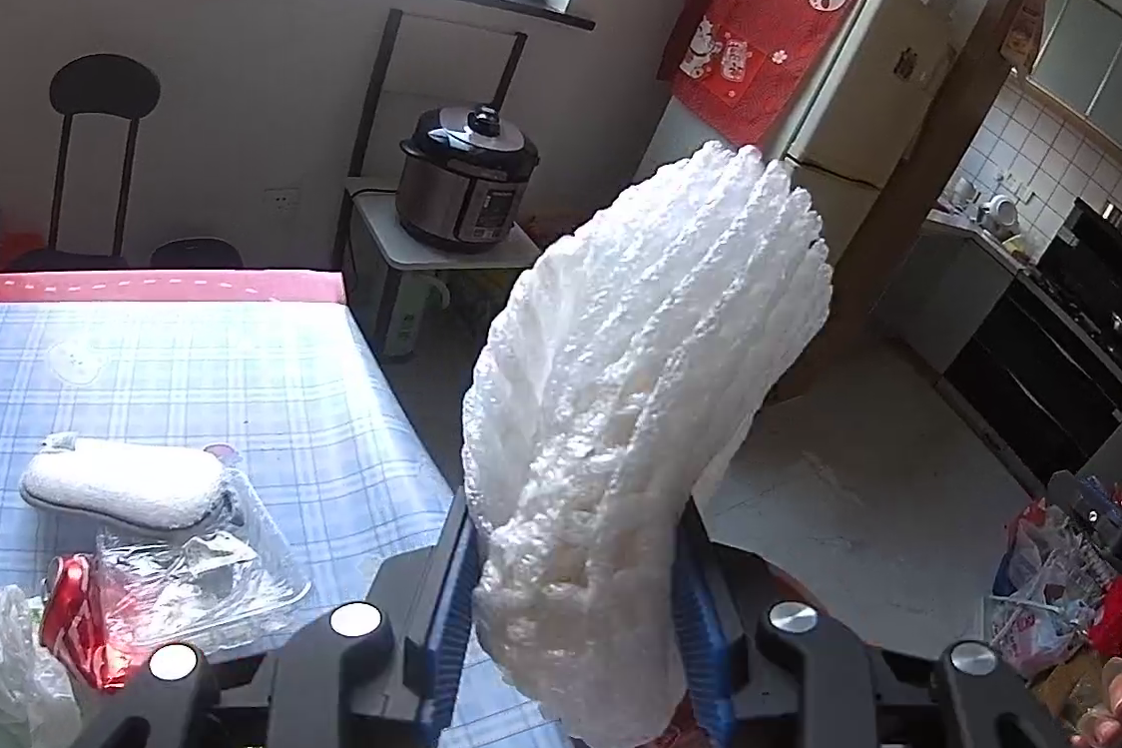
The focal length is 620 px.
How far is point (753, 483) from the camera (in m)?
1.769
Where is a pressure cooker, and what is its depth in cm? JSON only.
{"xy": [468, 162], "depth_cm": 115.4}
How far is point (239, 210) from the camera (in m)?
1.316
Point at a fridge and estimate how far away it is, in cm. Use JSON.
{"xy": [856, 112], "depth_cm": 128.2}
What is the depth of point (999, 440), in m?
2.561
